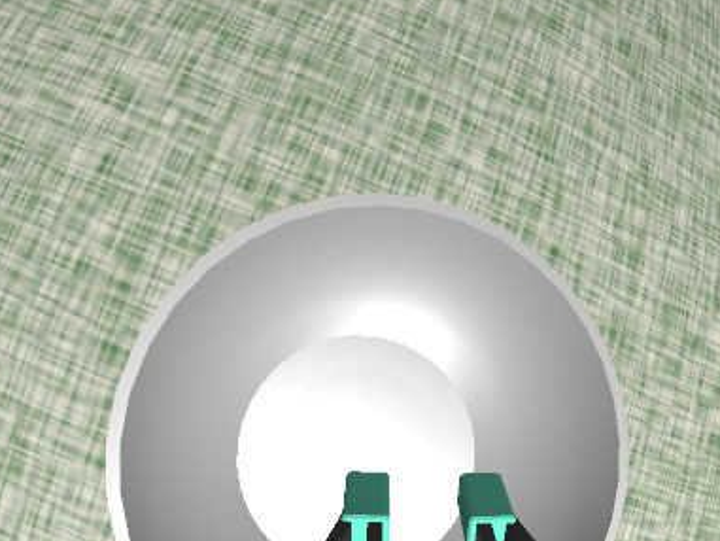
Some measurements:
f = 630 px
Kindly provide the distance between pixel (x=46, y=144) and the bowl at (x=360, y=383). -> 11.2 cm
Would pixel (x=46, y=144) be more than 28 cm from the camera in this shot? (yes/no) -> no
Find the distance between pixel (x=269, y=191) and the camera. -> 17.5 cm
